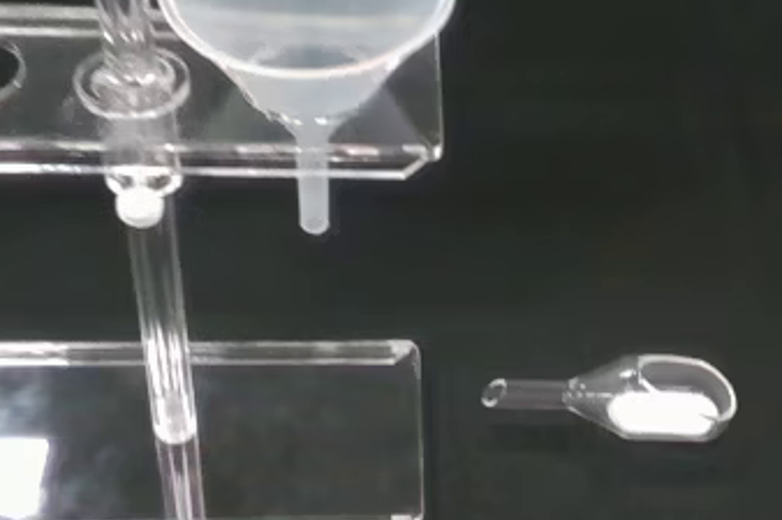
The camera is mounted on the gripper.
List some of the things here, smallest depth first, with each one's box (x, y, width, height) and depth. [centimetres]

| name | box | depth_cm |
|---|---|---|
| clear glass tube | [127, 196, 70, 248] | 49.9 |
| clear glass scoop | [481, 354, 255, 90] | 60.0 |

